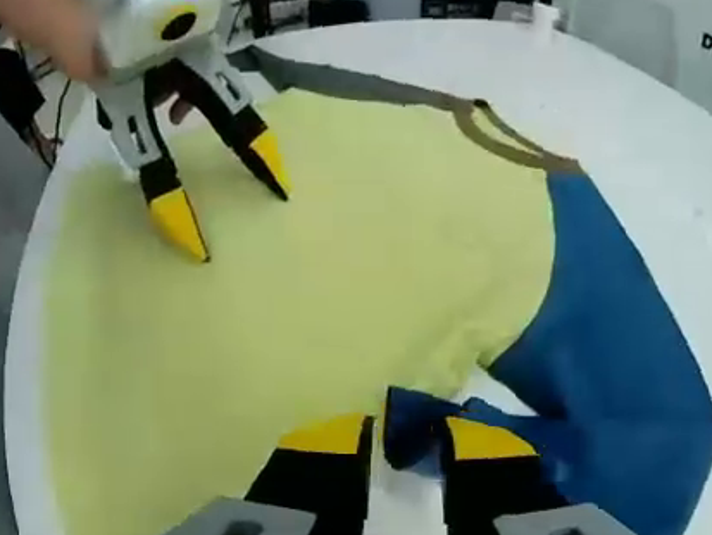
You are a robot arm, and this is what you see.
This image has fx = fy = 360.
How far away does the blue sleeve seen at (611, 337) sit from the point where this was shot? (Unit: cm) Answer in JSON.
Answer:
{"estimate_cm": 16.6}
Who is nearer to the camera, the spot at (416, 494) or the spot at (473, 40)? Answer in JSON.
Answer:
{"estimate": "spot at (416, 494)"}
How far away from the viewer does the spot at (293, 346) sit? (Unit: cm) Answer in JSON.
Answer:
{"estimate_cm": 17.6}
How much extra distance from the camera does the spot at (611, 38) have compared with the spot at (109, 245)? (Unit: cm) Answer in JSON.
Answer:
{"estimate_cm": 52.7}
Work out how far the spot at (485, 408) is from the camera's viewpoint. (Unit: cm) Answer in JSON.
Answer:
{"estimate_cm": 14.6}
